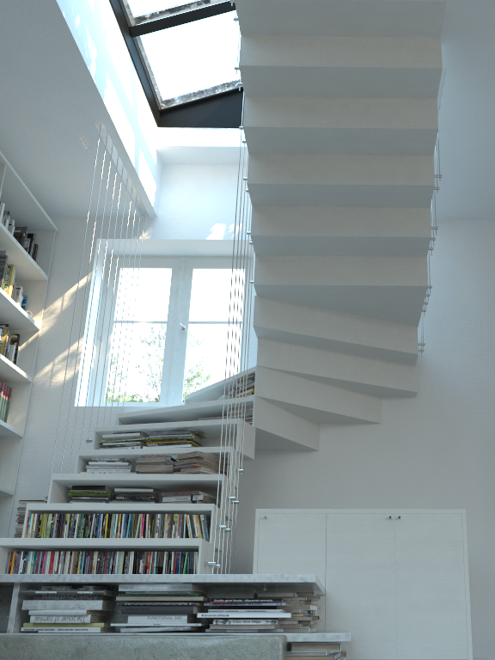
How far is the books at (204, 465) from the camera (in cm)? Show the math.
Edge pixels: (174, 464), (228, 465)
Physical size: about 28.6 cm
Size in pixels = sqrt((228 - 174)^2 + (465 - 464)^2) = 54 px
Focal length: about 760 px
Depth = focal length * physical size / size in pixels = 760 * 28.6 / 54 = 402.5 cm
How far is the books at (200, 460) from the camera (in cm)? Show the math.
Edge pixels: (176, 456), (220, 462)
Physical size: about 22.9 cm
Size in pixels = sqrt((220 - 176)^2 + (462 - 456)^2) = 44 px
Depth = focal length * physical size / size in pixels = 760 * 22.9 / 44 = 395.5 cm
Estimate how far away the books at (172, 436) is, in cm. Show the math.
Edge pixels: (149, 436), (201, 439)
Physical size: about 29.3 cm
Size in pixels = sqrt((201 - 149)^2 + (439 - 436)^2) = 52 px
Depth = focal length * physical size / size in pixels = 760 * 29.3 / 52 = 428.2 cm
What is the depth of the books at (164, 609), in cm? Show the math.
Edge pixels: (119, 609), (199, 609)
Physical size: about 26.3 cm
Size in pixels = 199 - 119 = 80 px
Depth = focal length * physical size / size in pixels = 760 * 26.3 / 80 = 249.8 cm
